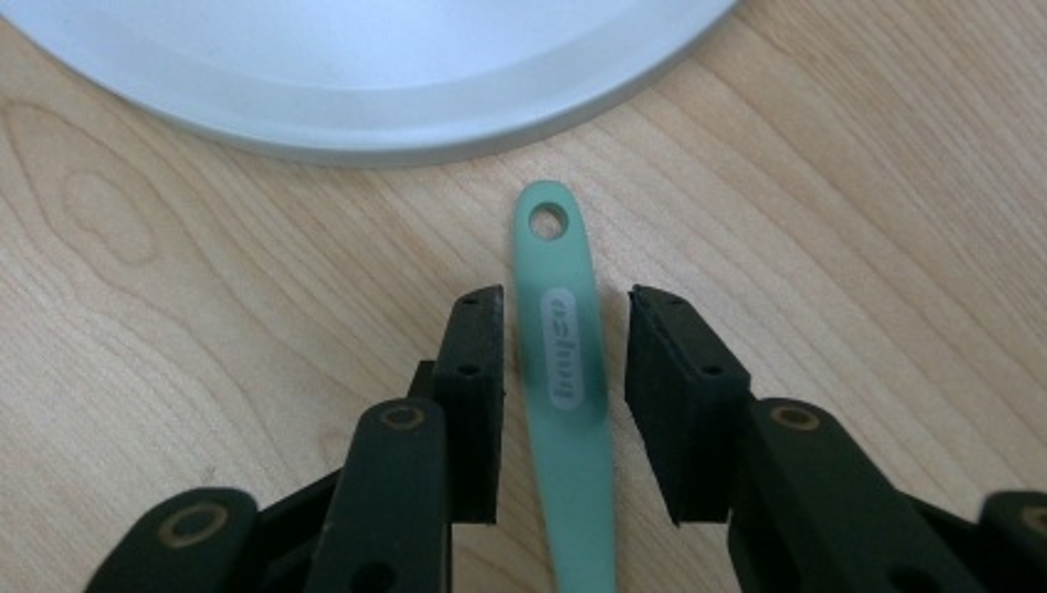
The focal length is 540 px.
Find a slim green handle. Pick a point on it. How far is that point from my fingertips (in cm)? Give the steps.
Where the fingertips would meet: at (565, 327), depth ≈ 11.2 cm
Slim green handle: at (569, 470), depth ≈ 11.1 cm
Forward = object depth − fingertip depth = 11.1 − 11.2 = -0.1 cm
Right of the fingertips ≈ 0.1 cm
Down from the fingertips ≈ 2.9 cm
Straight-line distance = √(forward² + right² + down²) = √((-0.1)² + 0.1² + 2.9²) = 2.9 cm
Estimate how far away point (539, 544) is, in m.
0.118
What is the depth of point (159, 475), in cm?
11.5
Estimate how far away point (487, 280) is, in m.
0.116
